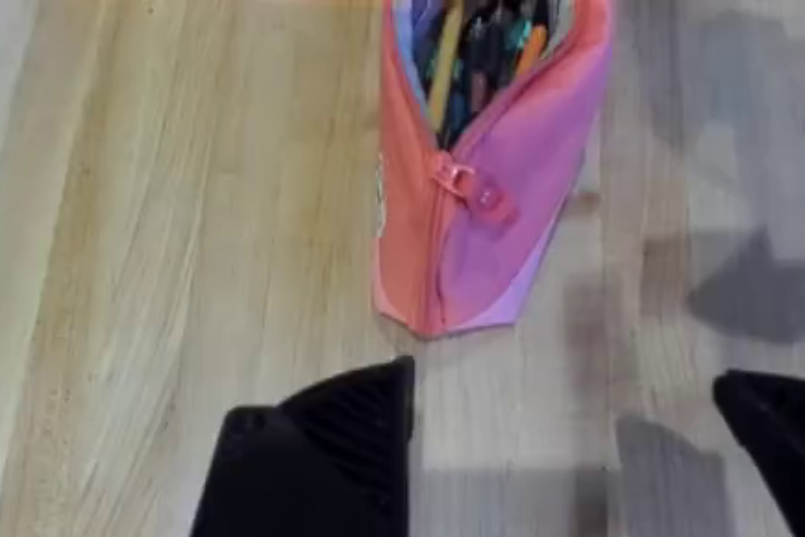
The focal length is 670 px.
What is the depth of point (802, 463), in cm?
16.6
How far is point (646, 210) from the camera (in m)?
0.365
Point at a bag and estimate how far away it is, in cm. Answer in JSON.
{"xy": [470, 197], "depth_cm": 28.6}
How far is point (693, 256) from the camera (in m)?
0.355
